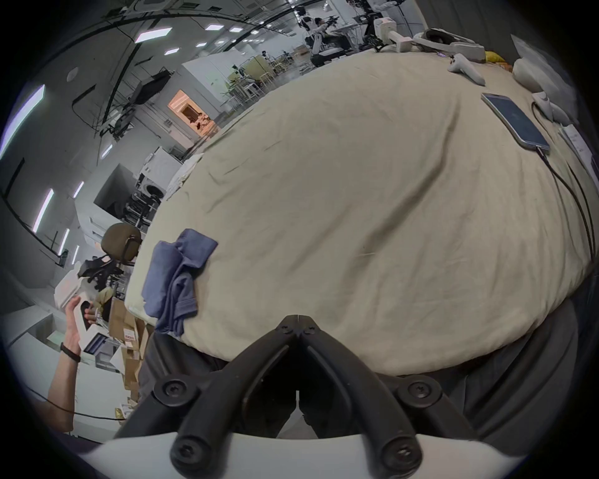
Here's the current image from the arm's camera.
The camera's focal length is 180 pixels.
Input: distance between the point at x=375, y=175 and the green-sheeted table near x=355, y=194? Give it in centimeters. Tell me briefly.
Output: Looks like 3 centimeters.
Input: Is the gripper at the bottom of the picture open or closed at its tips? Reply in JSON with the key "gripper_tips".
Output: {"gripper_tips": "closed"}
Input: Is the green-sheeted table near x=355, y=194 nearer than 22 centimeters to the camera or not?
Output: Yes.
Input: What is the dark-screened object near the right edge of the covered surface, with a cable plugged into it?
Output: A smartphone
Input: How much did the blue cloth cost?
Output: Can't tell from the photo
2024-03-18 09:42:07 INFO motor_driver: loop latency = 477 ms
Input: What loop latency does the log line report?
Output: The log line reports a loop latency of 477 ms.
